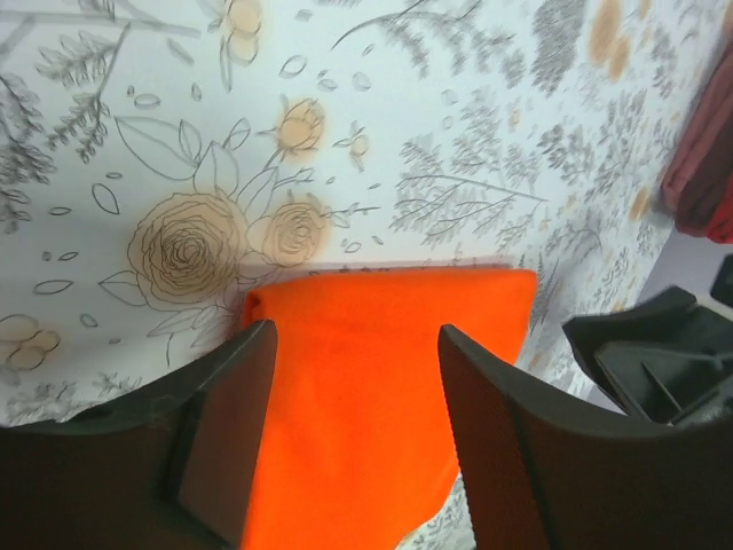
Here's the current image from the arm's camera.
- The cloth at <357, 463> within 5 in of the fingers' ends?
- yes
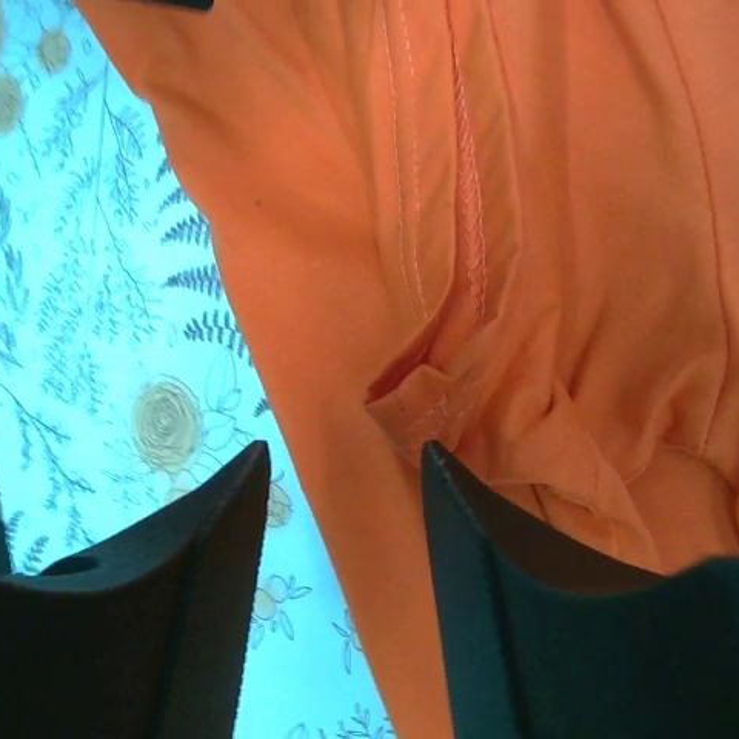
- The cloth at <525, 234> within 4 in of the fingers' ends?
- yes
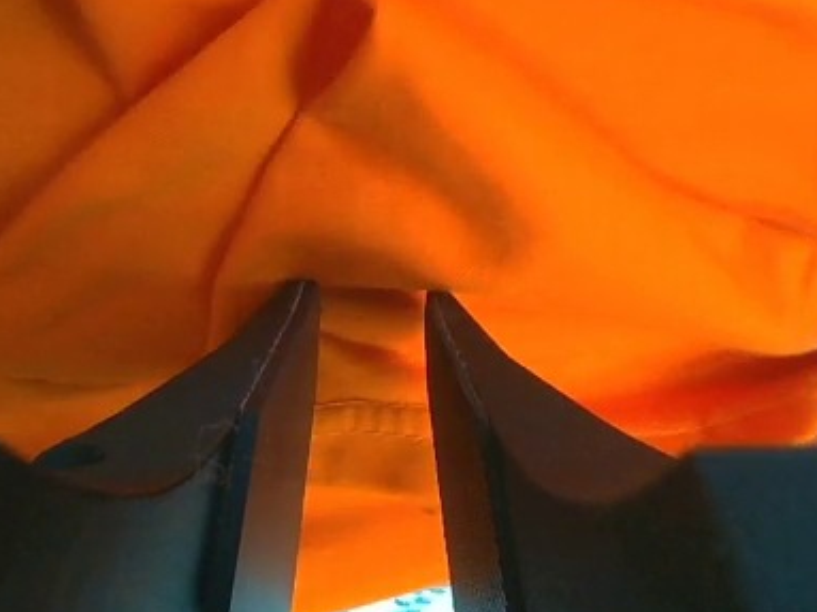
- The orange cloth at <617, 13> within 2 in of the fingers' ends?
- no
